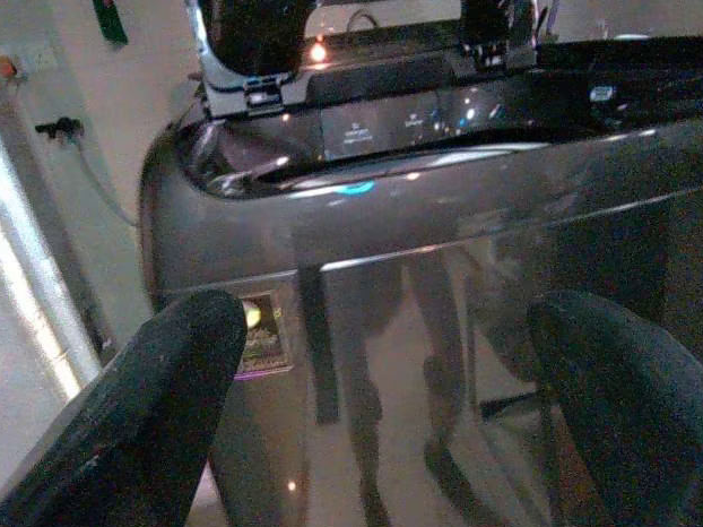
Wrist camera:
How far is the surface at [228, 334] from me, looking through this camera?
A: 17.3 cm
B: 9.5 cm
B
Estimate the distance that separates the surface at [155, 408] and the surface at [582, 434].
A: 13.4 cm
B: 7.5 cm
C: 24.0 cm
B
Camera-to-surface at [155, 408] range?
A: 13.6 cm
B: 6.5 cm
B
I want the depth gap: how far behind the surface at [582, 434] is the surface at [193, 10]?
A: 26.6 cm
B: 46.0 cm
B
